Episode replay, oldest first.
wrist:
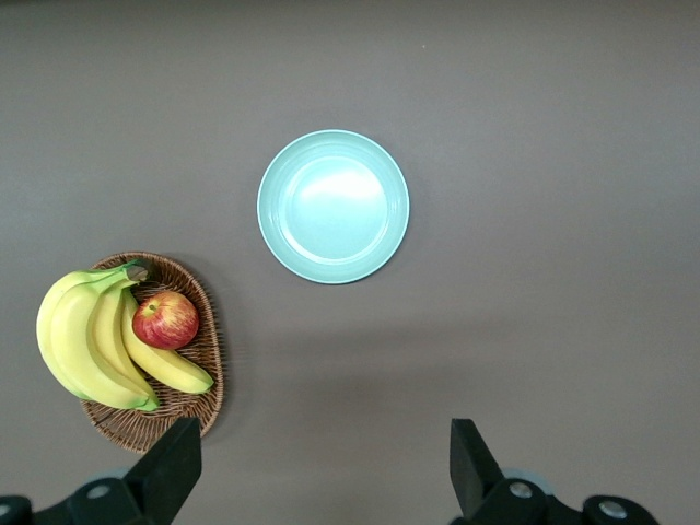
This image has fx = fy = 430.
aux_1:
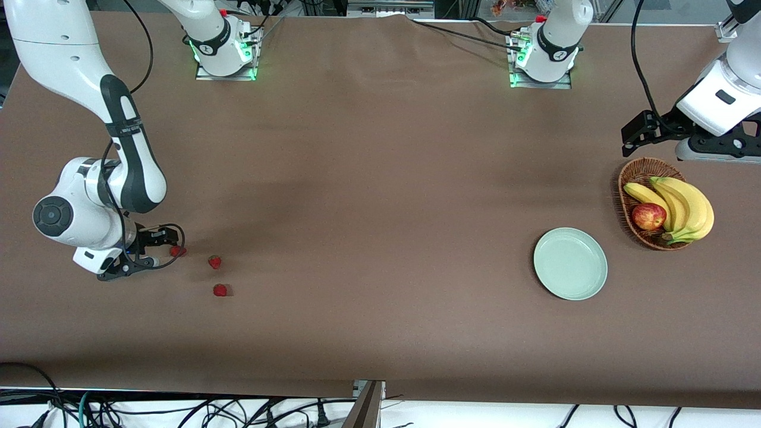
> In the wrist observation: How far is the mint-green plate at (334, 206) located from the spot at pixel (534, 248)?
0.273 m
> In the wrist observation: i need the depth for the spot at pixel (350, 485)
0.601 m
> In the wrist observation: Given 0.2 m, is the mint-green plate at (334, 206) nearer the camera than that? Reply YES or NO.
NO
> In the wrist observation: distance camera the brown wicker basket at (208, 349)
0.578 m
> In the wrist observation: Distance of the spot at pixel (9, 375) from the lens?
0.612 m
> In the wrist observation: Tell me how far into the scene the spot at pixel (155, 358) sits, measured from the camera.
0.547 m
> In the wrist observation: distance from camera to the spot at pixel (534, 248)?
0.564 m
